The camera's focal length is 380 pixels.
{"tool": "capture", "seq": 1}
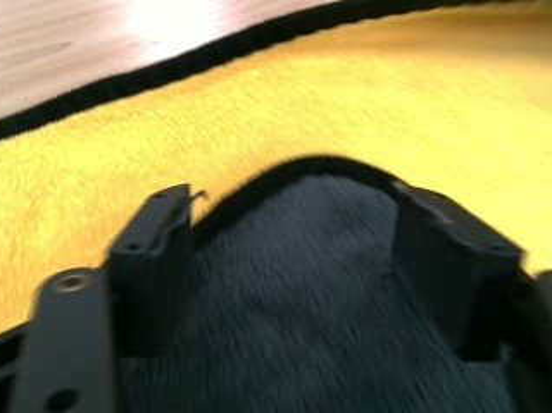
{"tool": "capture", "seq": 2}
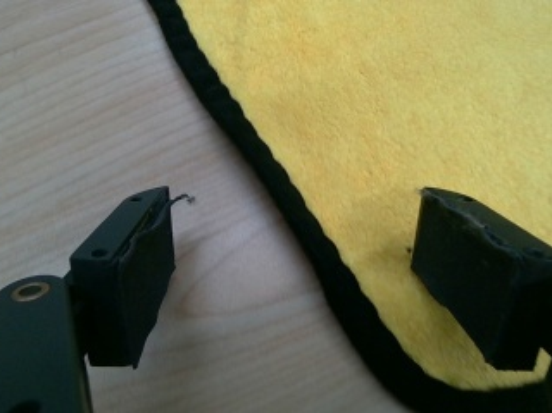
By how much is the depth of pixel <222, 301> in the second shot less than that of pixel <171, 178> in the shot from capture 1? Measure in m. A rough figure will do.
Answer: 0.03
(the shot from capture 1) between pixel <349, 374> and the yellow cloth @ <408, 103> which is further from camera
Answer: yellow cloth @ <408, 103>
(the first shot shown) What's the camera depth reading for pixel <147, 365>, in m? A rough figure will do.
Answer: 0.08
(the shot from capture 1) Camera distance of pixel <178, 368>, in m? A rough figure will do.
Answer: 0.09
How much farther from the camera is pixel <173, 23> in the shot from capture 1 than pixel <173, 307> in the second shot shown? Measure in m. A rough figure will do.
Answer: 0.07
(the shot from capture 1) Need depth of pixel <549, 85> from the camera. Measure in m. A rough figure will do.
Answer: 0.16
